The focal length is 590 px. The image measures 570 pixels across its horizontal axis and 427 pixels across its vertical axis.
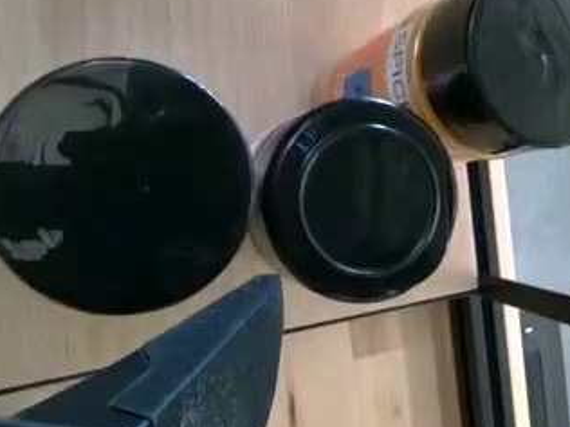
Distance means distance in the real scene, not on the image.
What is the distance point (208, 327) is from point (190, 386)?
0.016 meters

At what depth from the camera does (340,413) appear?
27.9cm

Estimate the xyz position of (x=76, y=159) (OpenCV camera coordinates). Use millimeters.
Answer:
(-34, -9, 102)

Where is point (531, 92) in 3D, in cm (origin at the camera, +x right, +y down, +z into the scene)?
(5.6, -2.7, 12.5)

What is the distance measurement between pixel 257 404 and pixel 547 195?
130.0 cm

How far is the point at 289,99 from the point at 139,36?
0.183ft

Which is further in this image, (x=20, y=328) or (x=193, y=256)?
(x=20, y=328)

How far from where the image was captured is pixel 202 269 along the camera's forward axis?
0.356ft

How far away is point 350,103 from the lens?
0.122 m

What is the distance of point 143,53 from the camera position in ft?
0.685

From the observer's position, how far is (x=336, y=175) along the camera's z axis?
120mm

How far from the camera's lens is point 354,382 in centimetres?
28.0

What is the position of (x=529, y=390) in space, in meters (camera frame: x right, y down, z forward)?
(0.126, 0.092, 0.287)

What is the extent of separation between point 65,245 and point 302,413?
0.198 m

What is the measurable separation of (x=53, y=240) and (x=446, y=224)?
0.253ft

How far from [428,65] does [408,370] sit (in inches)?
7.47

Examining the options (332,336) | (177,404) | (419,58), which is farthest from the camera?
(332,336)

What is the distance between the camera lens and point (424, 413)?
290mm

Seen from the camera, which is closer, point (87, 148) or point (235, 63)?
point (87, 148)

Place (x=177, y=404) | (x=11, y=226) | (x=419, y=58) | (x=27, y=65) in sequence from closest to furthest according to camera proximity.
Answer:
(x=177, y=404) < (x=11, y=226) < (x=419, y=58) < (x=27, y=65)

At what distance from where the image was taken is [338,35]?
22.5 centimetres

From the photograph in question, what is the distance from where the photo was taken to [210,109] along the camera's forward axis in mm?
108

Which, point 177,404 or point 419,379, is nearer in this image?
point 177,404
